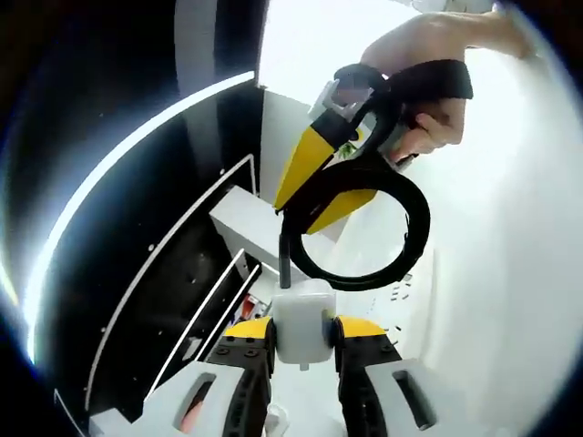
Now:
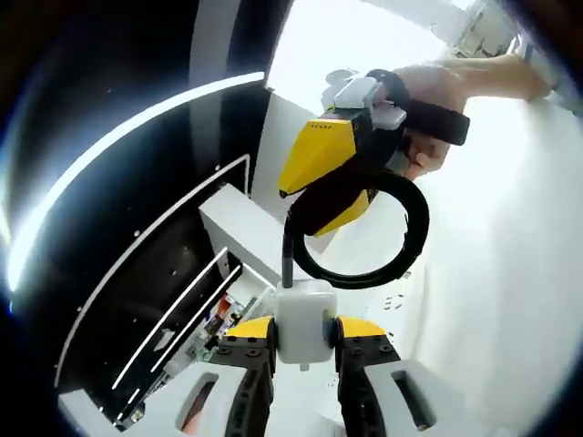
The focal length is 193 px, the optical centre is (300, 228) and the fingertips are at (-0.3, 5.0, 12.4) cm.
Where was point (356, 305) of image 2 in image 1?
[357, 303]
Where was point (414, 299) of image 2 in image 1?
[421, 290]
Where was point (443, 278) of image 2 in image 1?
[451, 268]
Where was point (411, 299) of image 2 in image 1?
[418, 290]
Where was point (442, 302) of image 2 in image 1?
[450, 292]
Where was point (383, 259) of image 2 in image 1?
[385, 259]
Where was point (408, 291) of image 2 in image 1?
[416, 281]
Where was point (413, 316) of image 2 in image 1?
[420, 310]
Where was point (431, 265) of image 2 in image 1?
[440, 248]
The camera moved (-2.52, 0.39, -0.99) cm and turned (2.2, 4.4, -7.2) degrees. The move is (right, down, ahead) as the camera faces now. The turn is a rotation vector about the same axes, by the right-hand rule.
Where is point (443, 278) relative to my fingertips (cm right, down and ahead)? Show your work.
Same point in image 1: (451, 268)
Lens distortion: too large to triangulate
Depth ≈ 15.8 cm
Right of the camera ≈ 15.2 cm
Down from the camera ≈ 5.3 cm
From the fingertips = (right, down, depth) - fingertips = (15.2, 5.3, 15.8) - (-0.3, 5.0, 12.4) = (15.5, 0.3, 3.4) cm
Between the fingers? no
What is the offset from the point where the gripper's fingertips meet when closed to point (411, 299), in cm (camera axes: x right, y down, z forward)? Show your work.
Same point in image 1: (418, 290)
Lens distortion: too large to triangulate
Depth ≈ 18.9 cm
Right of the camera ≈ 13.1 cm
Down from the camera ≈ 8.3 cm
From the fingertips = (right, down, depth) - fingertips = (13.1, 8.3, 18.9) - (-0.3, 5.0, 12.4) = (13.4, 3.3, 6.5) cm
Between the fingers? no
